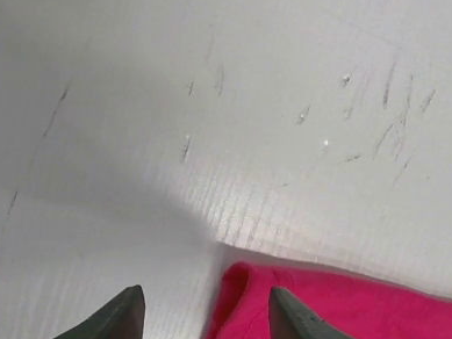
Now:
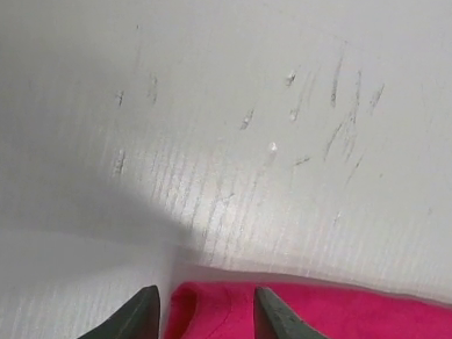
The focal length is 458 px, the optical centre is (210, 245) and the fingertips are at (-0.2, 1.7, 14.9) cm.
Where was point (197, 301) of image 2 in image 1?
[248, 279]
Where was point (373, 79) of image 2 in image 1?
[424, 84]
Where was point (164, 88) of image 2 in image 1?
[230, 82]
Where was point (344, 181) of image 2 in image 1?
[392, 180]
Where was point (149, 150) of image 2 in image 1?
[212, 137]
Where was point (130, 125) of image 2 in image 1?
[197, 114]
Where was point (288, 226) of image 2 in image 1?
[336, 220]
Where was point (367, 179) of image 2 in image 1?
[414, 180]
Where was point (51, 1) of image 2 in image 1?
[138, 1]
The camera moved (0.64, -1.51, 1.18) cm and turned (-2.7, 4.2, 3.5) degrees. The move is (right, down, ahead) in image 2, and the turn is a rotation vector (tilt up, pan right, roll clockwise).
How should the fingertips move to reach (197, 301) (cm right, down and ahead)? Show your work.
In image 1: (248, 279)
Lens distortion: small
With the camera's turn undone = (248, 279) rotated by (2.7, -4.2, -3.5) degrees = (216, 256)
Shift in y = 256 - 301 = -45 px
Pixels from centre = 256 - 245 = 11 px
Depth = (focal length × move down - pixels from centre × move ahead) / shift = (458 × (-1.51) - 11 × 1.18) / (-45) = (-691.58 - 12.98) / (-45) = -704.56 / (-45) = 15.7 cm
Right of the camera = (x - centre x) × depth / focal length = (197 - 210) × 15.7 / 458 = -0.4 cm
Down from the camera = (y - centre y) × depth / focal length = (301 - 245) × 15.7 / 458 = 1.9 cm
Offset = (right, down, depth) - fingertips = (-0.4, 1.9, 15.7) - (-0.2, 1.7, 14.9) = (-0.2, 0.2, 0.8) cm
Is that point where the fingertips would close? yes
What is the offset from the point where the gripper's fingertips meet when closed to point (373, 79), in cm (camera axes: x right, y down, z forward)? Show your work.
In image 1: (424, 84)
Lens distortion: small
With the camera's turn undone = (424, 84) rotated by (2.7, -4.2, -3.5) degrees = (377, 53)
Shift in y = 53 - 79 = -26 px
Pixels from centre = 53 - 245 = -192 px
Depth = (focal length × move down - pixels from centre × move ahead) / shift = (458 × (-1.51) - (-192) × 1.18) / (-26) = (-691.58 - (-226.56)) / (-26) = -465.02 / (-26) = 17.9 cm
Right of the camera ≈ 6.5 cm
Down from the camera ≈ -6.6 cm
Offset = (right, down, depth) - fingertips = (6.5, -6.6, 17.9) - (-0.2, 1.7, 14.9) = (6.7, -8.3, 3.0) cm
Is that point where the fingertips would close? no
